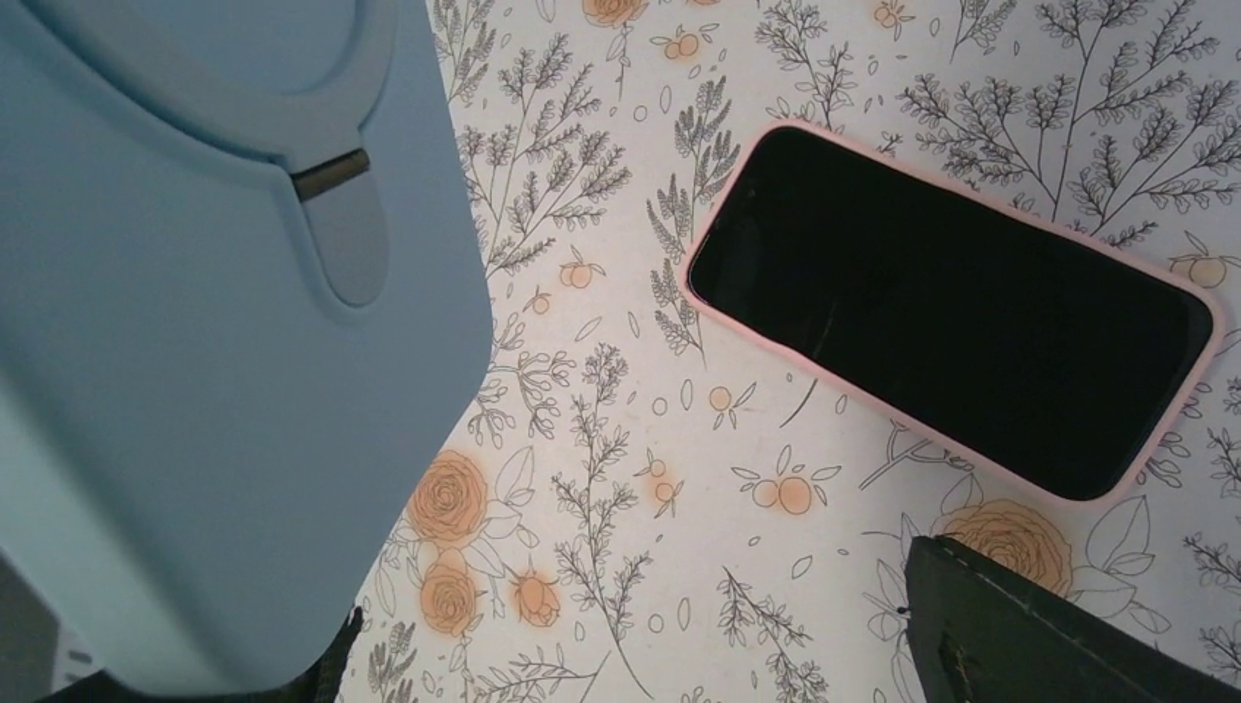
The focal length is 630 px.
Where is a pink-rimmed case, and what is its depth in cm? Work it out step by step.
Pixel: (906, 169)
Opposite edges: (891, 417), (1002, 202)
Size in the image = sqrt((1002 - 891)**2 + (417 - 202)**2) = 242 px
True size ~ 7.6 cm
Depth = focal length * true size / size in the image = 630 * 7.6 / 242 = 19.8 cm
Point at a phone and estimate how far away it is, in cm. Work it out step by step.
Pixel: (1023, 340)
Opposite edges: (897, 419), (999, 203)
Size in the image = sqrt((999 - 897)**2 + (419 - 203)**2) = 239 px
True size ~ 7.5 cm
Depth = focal length * true size / size in the image = 630 * 7.5 / 239 = 19.8 cm
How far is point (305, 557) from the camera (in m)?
0.069
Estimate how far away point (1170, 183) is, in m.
0.193
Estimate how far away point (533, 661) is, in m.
0.241
